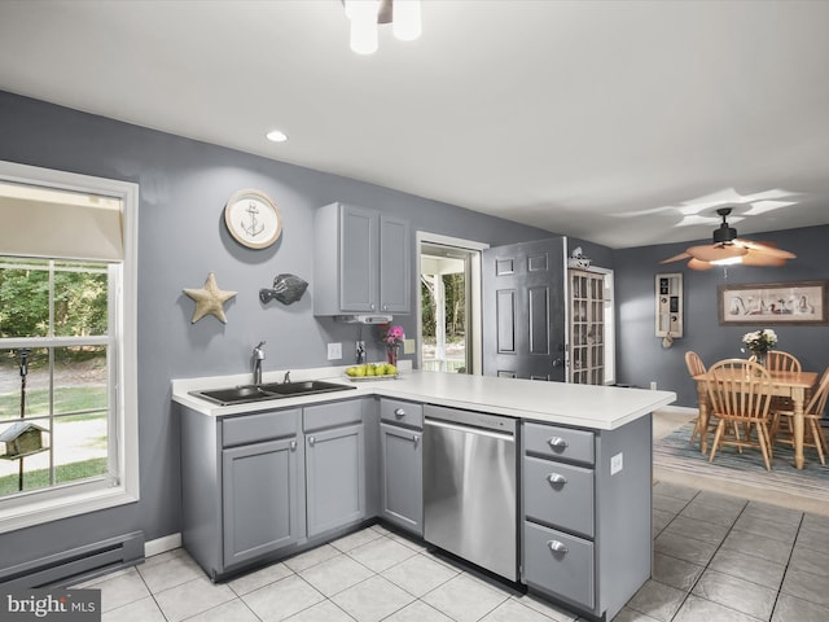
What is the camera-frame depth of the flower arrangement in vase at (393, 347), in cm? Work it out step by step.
Edges: (390, 322), (393, 365)
Real span across the line of sight ≈ 34.2 cm
Span in the image = √((393 - 390)² + (365 - 322)²) = 43 px
Focal length ≈ 480 px
Distance = focal length · real span / span in the image = 480 · 34.2 / 43 = 381.8 cm
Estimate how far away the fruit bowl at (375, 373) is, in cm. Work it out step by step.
Edges: (345, 373), (397, 369)
Real span across the line of sight ≈ 37.5 cm
Span in the image = √((397 - 345)² + (373 - 369)²) = 52 px
Distance = focal length · real span / span in the image = 480 · 37.5 / 52 = 346.2 cm
